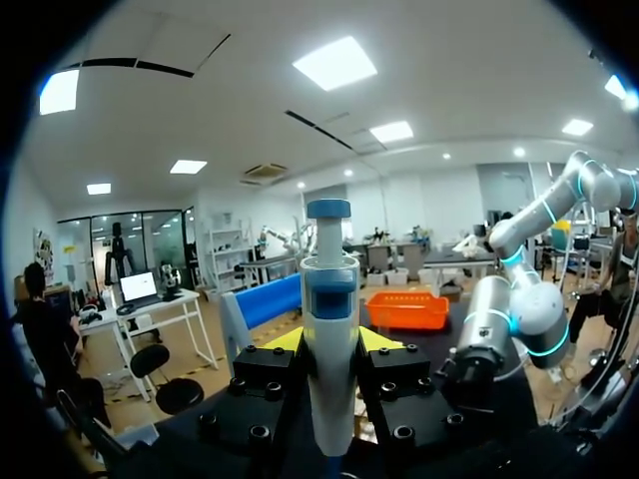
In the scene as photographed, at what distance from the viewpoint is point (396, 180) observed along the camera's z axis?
16.841ft

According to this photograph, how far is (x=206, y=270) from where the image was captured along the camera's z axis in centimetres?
432.4

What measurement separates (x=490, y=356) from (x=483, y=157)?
17.189 feet

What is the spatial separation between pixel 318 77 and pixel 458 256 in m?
2.193

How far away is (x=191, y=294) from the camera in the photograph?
152.5 cm

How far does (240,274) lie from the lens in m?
3.668

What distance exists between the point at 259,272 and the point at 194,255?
1.995 meters

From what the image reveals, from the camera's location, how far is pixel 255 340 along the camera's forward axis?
2.177m

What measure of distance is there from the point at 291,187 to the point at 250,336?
5523mm

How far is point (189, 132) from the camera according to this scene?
1.977 m

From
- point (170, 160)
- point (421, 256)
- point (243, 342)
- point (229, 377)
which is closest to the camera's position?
point (243, 342)

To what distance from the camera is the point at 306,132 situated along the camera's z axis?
9.089 ft

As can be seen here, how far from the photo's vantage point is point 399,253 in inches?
166.64

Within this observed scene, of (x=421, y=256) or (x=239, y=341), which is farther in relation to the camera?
(x=421, y=256)

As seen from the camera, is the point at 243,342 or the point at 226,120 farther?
the point at 226,120

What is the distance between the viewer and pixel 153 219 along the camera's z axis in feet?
13.468

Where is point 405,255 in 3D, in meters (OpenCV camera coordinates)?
(1.488, 0.123, 3.962)

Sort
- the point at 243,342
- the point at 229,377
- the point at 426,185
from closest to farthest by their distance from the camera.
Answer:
the point at 243,342 → the point at 229,377 → the point at 426,185

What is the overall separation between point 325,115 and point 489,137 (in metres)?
3.045

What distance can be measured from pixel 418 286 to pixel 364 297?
100.4 centimetres

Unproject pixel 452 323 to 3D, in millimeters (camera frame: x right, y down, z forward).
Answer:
(434, 261, 625)

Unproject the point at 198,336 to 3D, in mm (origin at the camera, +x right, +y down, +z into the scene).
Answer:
(-1714, 1138, 2215)

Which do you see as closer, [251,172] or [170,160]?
[170,160]
